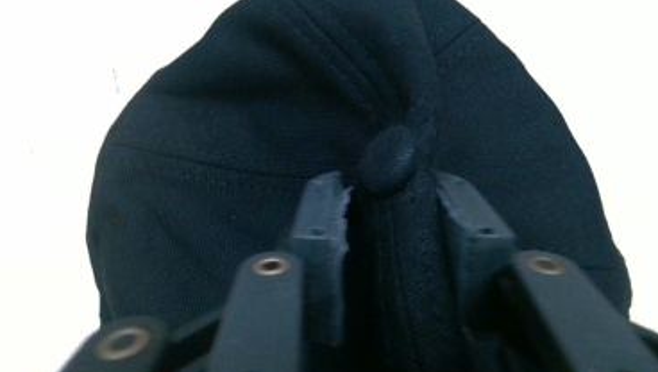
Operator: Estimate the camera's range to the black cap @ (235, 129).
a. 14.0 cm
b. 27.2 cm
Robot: a
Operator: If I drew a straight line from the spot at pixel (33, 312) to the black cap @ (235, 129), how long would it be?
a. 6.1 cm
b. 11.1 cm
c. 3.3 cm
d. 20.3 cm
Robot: b
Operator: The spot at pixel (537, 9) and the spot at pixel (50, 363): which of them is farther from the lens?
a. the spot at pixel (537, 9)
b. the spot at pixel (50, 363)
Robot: a
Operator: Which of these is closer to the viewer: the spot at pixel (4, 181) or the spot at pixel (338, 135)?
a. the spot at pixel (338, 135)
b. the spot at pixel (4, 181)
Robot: a
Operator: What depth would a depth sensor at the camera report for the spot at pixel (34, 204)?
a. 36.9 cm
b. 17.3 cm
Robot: b
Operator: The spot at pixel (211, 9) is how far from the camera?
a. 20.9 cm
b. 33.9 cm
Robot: a
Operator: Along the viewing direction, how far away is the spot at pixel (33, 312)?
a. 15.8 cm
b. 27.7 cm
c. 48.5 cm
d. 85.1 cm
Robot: a
